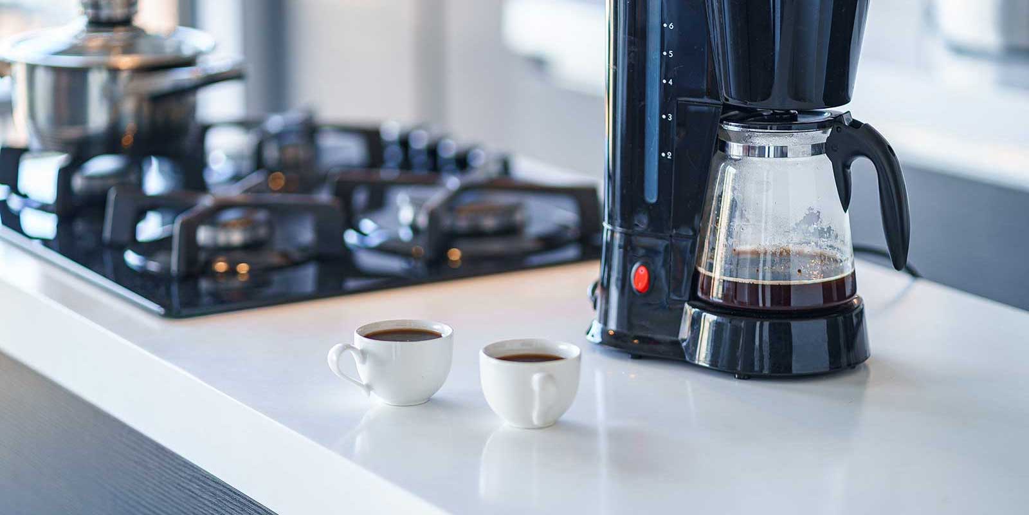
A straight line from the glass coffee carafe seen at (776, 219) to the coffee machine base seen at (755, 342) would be 0.1 metres long.
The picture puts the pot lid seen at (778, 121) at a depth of 1.3 metres.
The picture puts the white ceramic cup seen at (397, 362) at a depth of 1.3 metres.
